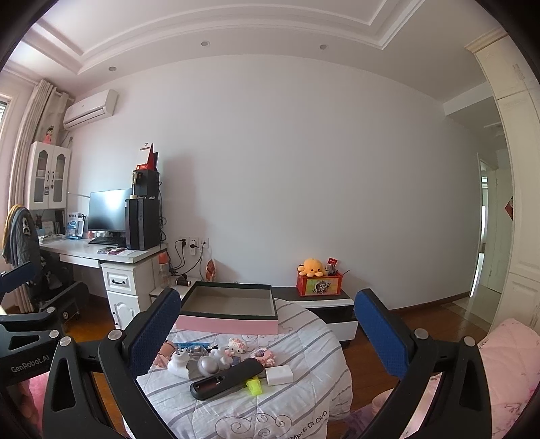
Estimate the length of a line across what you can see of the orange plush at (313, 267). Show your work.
Actual size: about 19.2 cm
Opposite edges: (297, 268), (323, 267)
Size in the image = sqrt((323 - 297)^2 + (268 - 267)^2) = 26 px
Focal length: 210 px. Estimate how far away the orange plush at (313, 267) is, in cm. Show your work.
Distance from the camera = focal length * actual size / size in the image = 210 * 19.2 / 26 = 155.1 cm
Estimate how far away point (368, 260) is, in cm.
170.9
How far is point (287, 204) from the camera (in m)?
1.637
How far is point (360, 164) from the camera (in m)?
1.633
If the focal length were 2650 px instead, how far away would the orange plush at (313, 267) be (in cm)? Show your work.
Distance from the camera = focal length * actual size / size in the image = 2650 * 19.2 / 26 = 1956.9 cm
